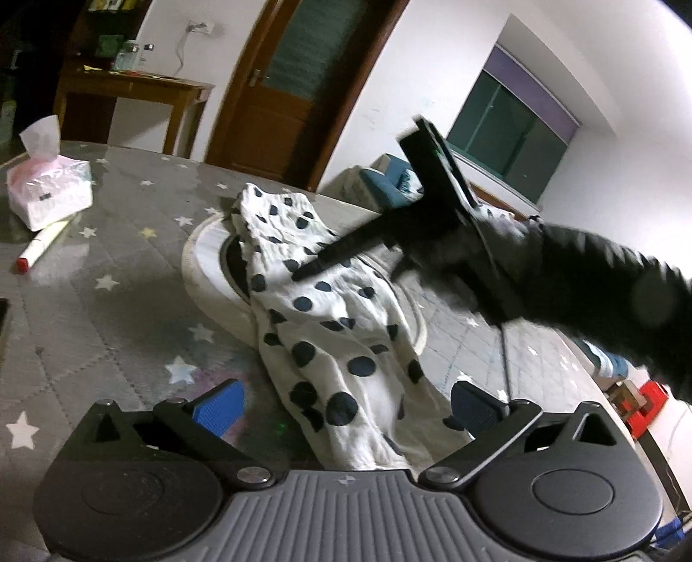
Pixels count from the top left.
range to pixel <155, 285> - 10.4 inches.
true distance pixel <92, 227> to pixel <198, 71> - 79.3 inches.
range to pixel <198, 71> - 64.7 inches.
distance between pixel <188, 309> and pixel <566, 301> - 13.0 inches.
